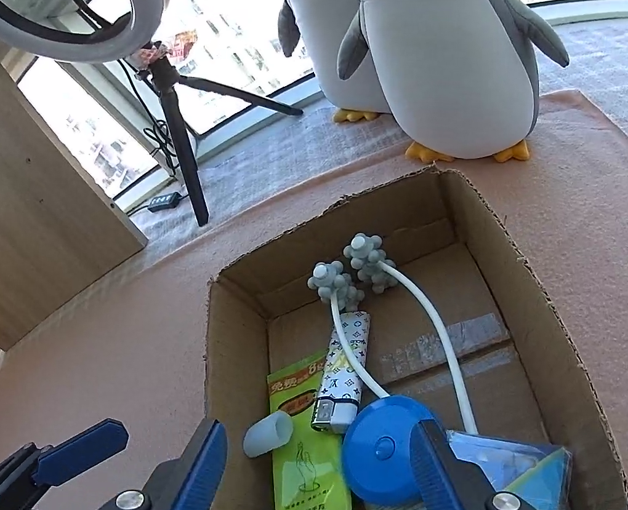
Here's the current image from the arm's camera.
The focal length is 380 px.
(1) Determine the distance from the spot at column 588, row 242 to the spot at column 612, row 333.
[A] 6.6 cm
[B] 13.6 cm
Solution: A
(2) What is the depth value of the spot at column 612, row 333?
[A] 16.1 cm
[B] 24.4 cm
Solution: A
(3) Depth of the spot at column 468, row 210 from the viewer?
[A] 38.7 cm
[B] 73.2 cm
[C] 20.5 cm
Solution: C
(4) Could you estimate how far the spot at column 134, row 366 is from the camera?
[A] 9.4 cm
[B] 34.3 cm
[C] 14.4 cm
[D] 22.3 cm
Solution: B
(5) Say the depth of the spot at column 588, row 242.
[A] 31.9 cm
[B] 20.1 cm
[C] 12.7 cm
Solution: B
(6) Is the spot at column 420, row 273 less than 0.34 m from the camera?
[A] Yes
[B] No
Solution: A
